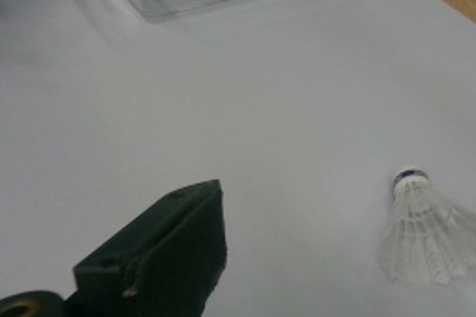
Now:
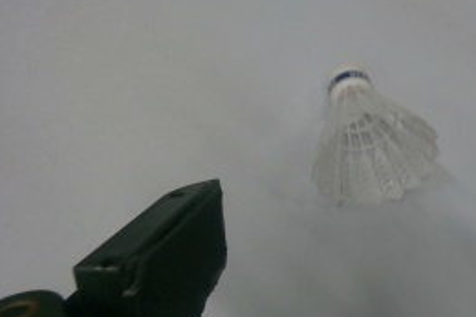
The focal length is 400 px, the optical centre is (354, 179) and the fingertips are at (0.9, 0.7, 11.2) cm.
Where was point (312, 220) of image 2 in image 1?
[369, 292]
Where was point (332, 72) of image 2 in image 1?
[397, 170]
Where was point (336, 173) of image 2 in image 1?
[393, 252]
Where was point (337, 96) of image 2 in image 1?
[400, 189]
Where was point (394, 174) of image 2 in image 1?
[442, 262]
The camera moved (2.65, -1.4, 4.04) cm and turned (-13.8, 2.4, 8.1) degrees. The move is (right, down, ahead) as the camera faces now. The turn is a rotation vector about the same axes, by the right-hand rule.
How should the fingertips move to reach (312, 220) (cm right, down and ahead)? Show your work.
Same point in image 1: (369, 292)
Lens distortion: small
Corrected for the turn = (369, 292) rotated by (13.8, -2.4, -8.1) degrees = (360, 191)
Shift in x = 360 − 312 = 48 px
Pixels from centre = 360 − 354 = 6 px
Depth = (focal length × move right − pixels from centre × move ahead) / shift = (400 × 2.65 − 6 × 4.04) / 48 = (1060 − 24.24) / 48 = 1035.76 / 48 = 21.6 cm
Right of the camera = (x − centre x) × depth / focal length = (312 − 354) × 21.6 / 400 = -2.3 cm
Down from the camera = (y − centre y) × depth / focal length = (220 − 179) × 21.6 / 400 = 2.2 cm
Offset = (right, down, depth) − fingertips = (-2.3, 2.2, 21.6) − (0.9, 0.7, 11.2) = (-3.2, 1.5, 10.4) cm
Between the fingers? no
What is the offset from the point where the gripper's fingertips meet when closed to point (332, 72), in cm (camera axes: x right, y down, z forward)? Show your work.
Same point in image 1: (397, 170)
Lens distortion: small
Corrected for the turn = (397, 170) rotated by (13.8, -2.4, -8.1) degrees = (373, 67)
Shift in x = 373 − 332 = 41 px
Pixels from centre = 373 − 354 = 19 px
Depth = (focal length × move right − pixels from centre × move ahead) / shift = (400 × 2.65 − 19 × 4.04) / 41 = (1060 − 76.76) / 41 = 983.24 / 41 = 24.0 cm
Right of the camera = (x − centre x) × depth / focal length = (332 − 354) × 24.0 / 400 = -1.3 cm
Down from the camera = (y − centre y) × depth / focal length = (72 − 179) × 24.0 / 400 = -6.4 cm
Offset = (right, down, depth) − fingertips = (-1.3, -6.4, 24.0) − (0.9, 0.7, 11.2) = (-2.2, -7.1, 12.8) cm
Between the fingers? no
